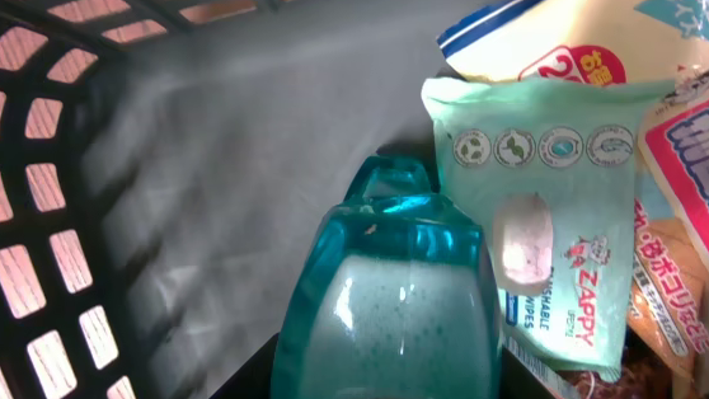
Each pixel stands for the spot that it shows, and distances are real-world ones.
**Question:** Determine the distance from the point at (78, 358) to the point at (696, 153).
**Answer:** About 25.7 cm, straight-line.

**Question:** Depth of the point at (642, 172) from the viewer?
**Answer:** Roughly 15.7 cm.

**Question:** I need to know which is nearer the camera, the point at (76, 332) or the point at (17, 381).
**Answer:** The nearer one is the point at (17, 381).

**Question:** How far do you reckon the point at (17, 381) is from the point at (76, 332)?
**Answer:** 2.7 cm or so.

**Question:** What's the length of the vector from the point at (541, 144) to the point at (702, 379)?
**Answer:** I'd say 11.0 cm.

**Question:** What's the z-distance of the point at (696, 153) from the camera?
**Answer:** 14.8 cm, roughly.

**Question:** what is distance of the point at (702, 379) to the camera
**Answer:** About 15.0 cm from the camera.

**Question:** Find the depth of the point at (541, 144).
**Answer:** Depth: 15.4 cm.

